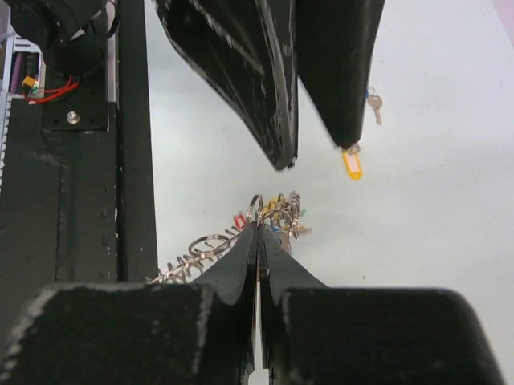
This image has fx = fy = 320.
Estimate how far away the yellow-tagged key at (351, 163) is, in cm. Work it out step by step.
Physical span ≈ 3.9 cm
Edge pixels: (349, 154), (356, 179)
Span in pixels = √((356 - 349)² + (179 - 154)²) = 26 px
Depth = focal length × physical span / span in pixels = 320 × 3.9 / 26 = 48.0 cm
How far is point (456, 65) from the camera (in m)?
0.562
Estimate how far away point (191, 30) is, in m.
0.131
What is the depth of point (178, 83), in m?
0.434
